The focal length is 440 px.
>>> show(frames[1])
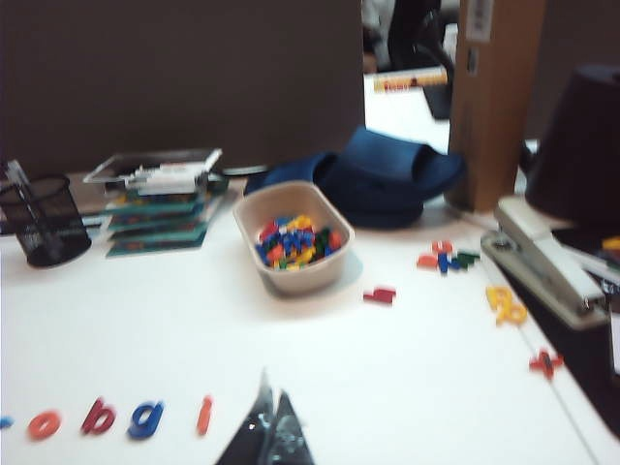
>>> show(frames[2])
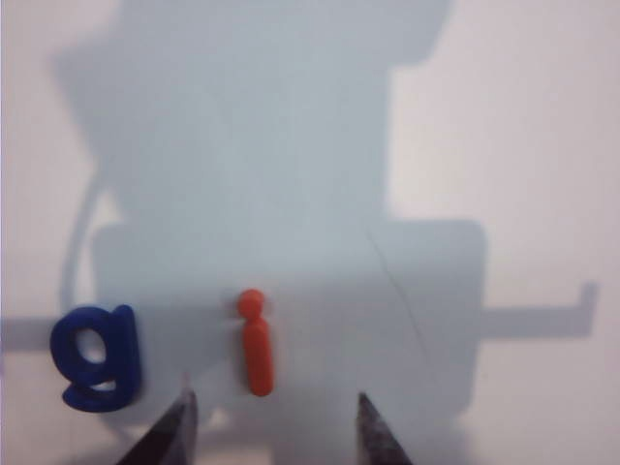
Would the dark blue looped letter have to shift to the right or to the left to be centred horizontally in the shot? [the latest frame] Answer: right
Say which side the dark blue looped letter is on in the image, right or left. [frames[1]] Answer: left
